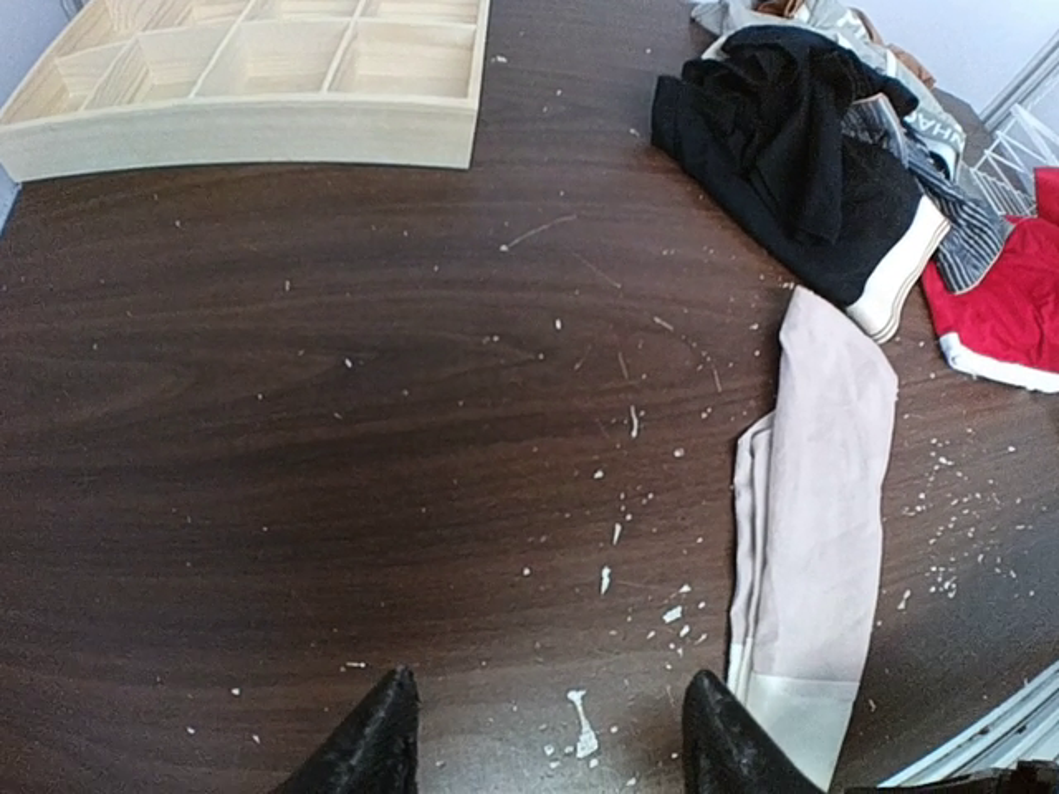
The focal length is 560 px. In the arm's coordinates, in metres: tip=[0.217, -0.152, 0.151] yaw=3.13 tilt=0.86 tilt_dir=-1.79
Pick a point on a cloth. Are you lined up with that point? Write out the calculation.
Cloth: at (811, 462)
Going straight down, the gripper lands at: (477, 661)
Offset right in the image ≈ 0.177 m
Offset up in the image ≈ 0.096 m
Image right, in the arm's axes = (cos(yaw), sin(yaw)) = (cos(3.13), sin(3.13)) = (-1.000, 0.012)
Image up, in the arm's axes = (-sin(yaw), cos(yaw)) = (-0.012, -1.000)
Move = offset right × image right + offset up × image up = 0.177 × (-1.000, 0.012) + 0.096 × (-0.012, -1.000) = (-0.178, -0.094) m
Target = tip + move = (0.217, -0.152) + (-0.178, -0.094) = (0.039, -0.246) m
Length of the move = √((-0.178)² + (-0.094)²) = 0.201 m
Lined up (within 0.02 m)? 0.201 ≥ 0.02, so no
